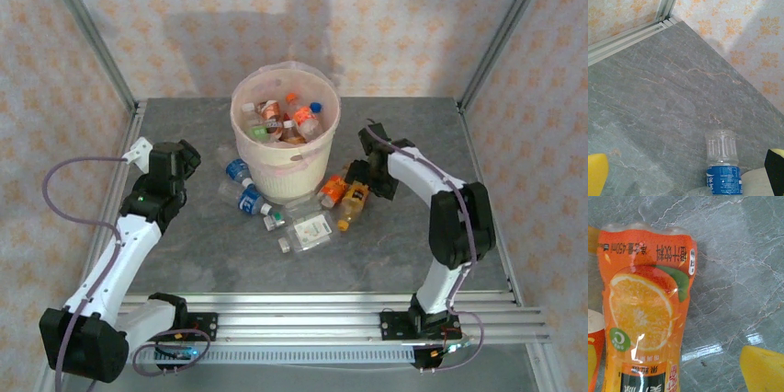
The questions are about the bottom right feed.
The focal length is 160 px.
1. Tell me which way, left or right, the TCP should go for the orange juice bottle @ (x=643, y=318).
left
